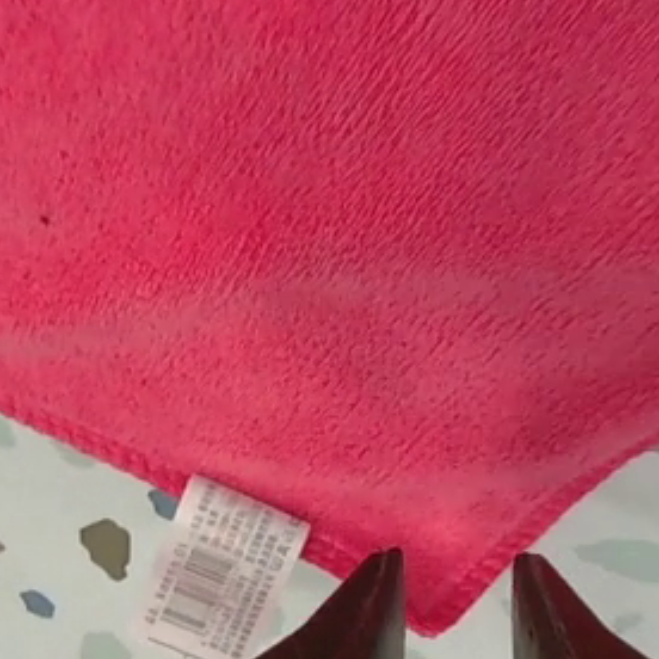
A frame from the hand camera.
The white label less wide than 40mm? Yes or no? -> yes
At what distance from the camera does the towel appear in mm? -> 142mm
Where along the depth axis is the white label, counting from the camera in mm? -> 188mm
